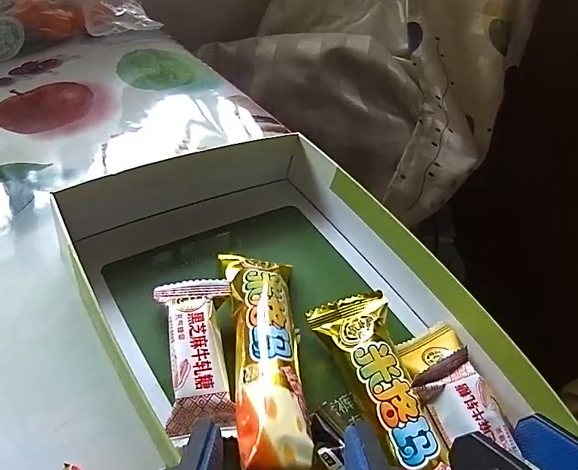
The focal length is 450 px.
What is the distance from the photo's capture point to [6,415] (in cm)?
14.3

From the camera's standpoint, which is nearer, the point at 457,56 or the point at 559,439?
the point at 559,439

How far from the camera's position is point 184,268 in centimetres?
21.5

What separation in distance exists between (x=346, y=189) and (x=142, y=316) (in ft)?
0.415

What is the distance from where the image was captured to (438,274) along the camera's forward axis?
20.8 centimetres

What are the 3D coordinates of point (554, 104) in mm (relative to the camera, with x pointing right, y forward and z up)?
(482, 702, 262)

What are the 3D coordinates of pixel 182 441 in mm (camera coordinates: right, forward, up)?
(-39, 145, -73)

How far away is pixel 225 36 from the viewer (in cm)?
64.1

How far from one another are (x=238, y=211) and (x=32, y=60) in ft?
0.945

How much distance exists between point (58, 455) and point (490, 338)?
192mm

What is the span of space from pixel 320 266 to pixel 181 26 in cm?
51.4

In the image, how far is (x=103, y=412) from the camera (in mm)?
156

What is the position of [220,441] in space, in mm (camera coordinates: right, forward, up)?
(-18, 108, -54)

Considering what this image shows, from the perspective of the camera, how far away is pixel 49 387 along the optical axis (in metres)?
0.157

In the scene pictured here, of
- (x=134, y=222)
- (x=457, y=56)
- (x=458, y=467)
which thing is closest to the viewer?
(x=458, y=467)

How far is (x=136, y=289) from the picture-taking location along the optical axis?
0.655ft

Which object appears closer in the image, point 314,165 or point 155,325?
point 155,325

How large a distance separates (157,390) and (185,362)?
2.1cm

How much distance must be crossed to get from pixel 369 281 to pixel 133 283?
0.121 meters

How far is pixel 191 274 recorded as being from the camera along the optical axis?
0.698 feet

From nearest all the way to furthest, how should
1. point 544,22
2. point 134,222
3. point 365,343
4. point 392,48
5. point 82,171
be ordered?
1. point 365,343
2. point 134,222
3. point 82,171
4. point 392,48
5. point 544,22

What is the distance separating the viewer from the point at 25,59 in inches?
14.17

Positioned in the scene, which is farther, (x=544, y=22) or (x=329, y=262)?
(x=544, y=22)
